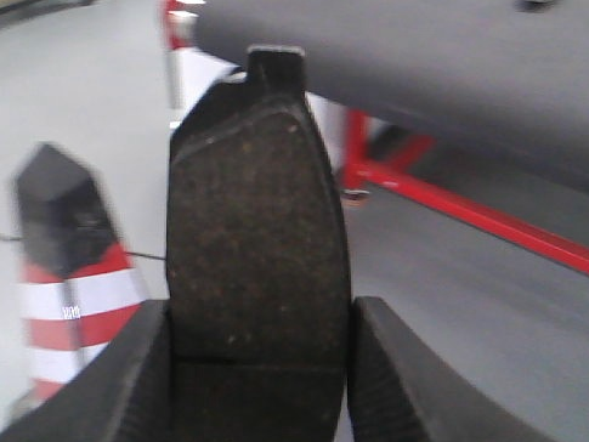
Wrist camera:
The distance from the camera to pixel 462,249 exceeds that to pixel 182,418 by 165 centimeters.
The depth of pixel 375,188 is 200 centimeters.
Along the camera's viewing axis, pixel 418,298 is 163 centimeters out.
